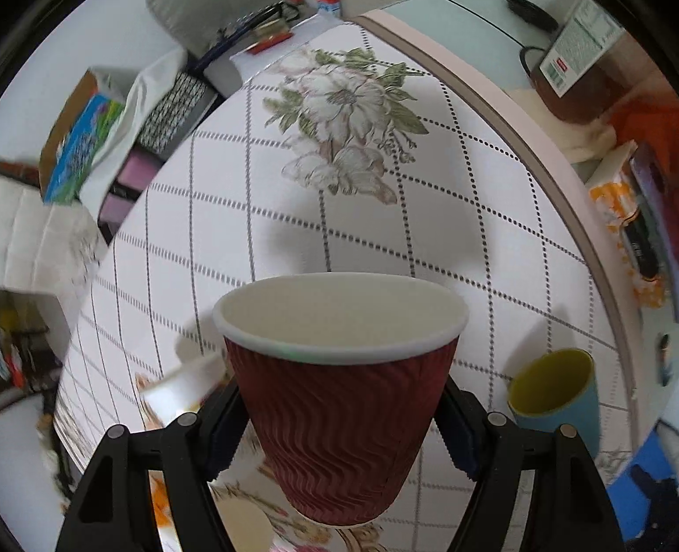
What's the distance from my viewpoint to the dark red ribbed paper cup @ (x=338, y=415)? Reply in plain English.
That's 6.2 centimeters.
